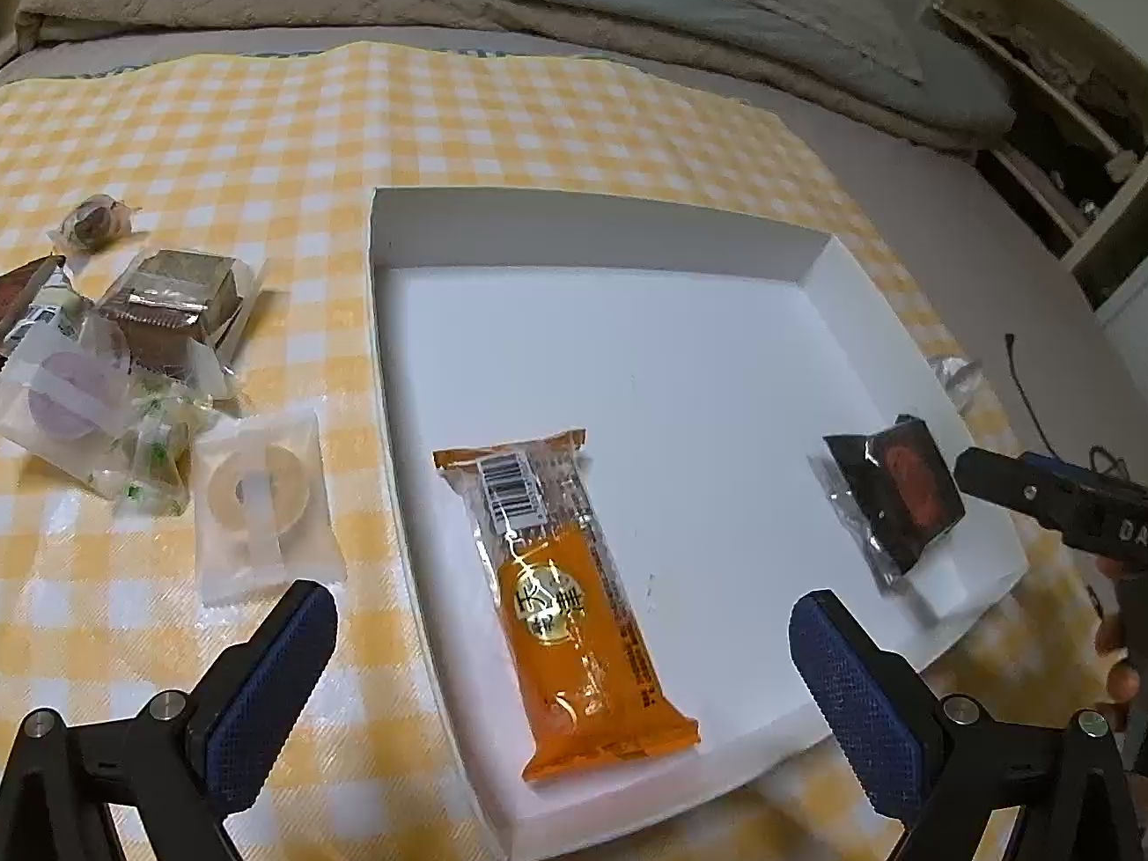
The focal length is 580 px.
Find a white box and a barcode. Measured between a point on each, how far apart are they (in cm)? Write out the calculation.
White box: pixel (709, 345), depth ≈ 34.9 cm
Barcode: pixel (508, 480), depth ≈ 23.4 cm
Difference in the image plane ≈ 13.6 cm
Depth difference = 34.9 - 23.4 = 11.5 cm
Total distance = √(difference in the image plane² + depth difference²) = √(13.6² + 11.5²) = 17.8 cm
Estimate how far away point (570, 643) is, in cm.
19.7
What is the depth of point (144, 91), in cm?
35.3
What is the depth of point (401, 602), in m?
0.219
